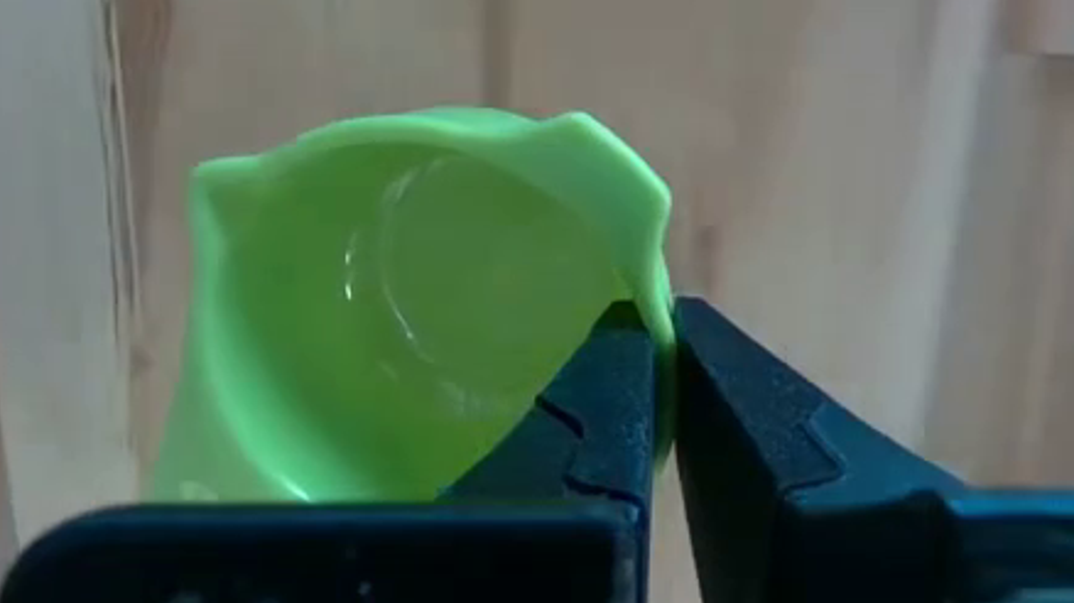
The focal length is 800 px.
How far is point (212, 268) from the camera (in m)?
0.11
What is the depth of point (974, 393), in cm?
16.1
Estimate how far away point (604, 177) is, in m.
0.10
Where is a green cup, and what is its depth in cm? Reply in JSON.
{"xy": [427, 241], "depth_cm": 12.6}
